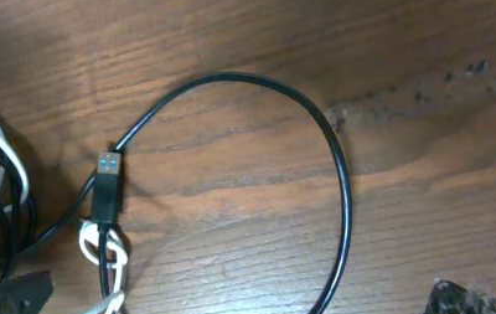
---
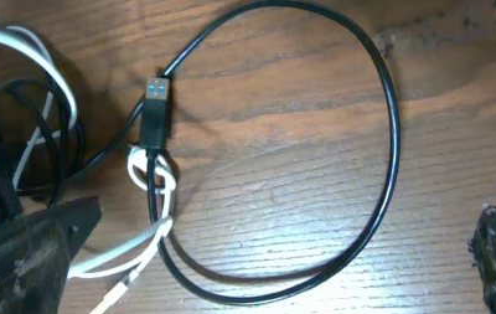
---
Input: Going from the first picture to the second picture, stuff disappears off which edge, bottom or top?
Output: top
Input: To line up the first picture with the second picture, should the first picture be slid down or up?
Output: up
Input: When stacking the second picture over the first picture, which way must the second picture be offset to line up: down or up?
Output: down
